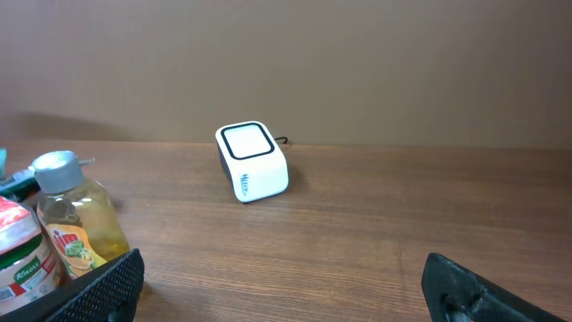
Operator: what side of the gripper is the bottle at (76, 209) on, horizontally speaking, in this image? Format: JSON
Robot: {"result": "left"}
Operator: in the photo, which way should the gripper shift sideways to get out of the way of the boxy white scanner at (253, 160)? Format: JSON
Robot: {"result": "right"}
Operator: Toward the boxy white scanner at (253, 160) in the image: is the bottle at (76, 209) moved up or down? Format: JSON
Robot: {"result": "up"}
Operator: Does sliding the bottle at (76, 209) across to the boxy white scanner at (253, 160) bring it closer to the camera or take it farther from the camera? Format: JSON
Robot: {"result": "farther"}
